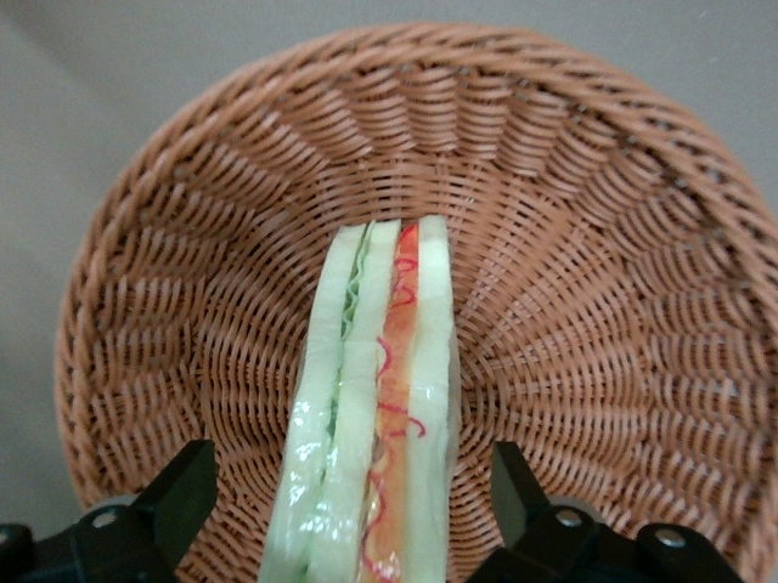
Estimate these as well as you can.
Input: is the basket at <584, 279> left of the jaws
Return a boolean.
Output: false
Input: Where is the sandwich at <377, 401> left-right relative to the gripper fingers, and how far? Measure in cm.
Output: To be in line with the sandwich at <377, 401>, the fingertips should slide 0.7 centimetres right.
Input: Would a 3 centimetres advance of the TCP along its approach vector fall short of the basket at <584, 279>? Return a boolean.
Output: true
Input: How much up or down, in tool terms, separates the jaws' aim from the sandwich at <377, 401>? Measure in cm.
Output: Relative to where the jaws point in the wrist view, the sandwich at <377, 401> is 2.3 centimetres up.
Input: How much up or down, in tool terms, separates the jaws' aim from the basket at <584, 279>? Measure in cm.
Output: Looking through the wrist camera, the vertical separation between the gripper's forward line and the basket at <584, 279> is 5.2 centimetres up.
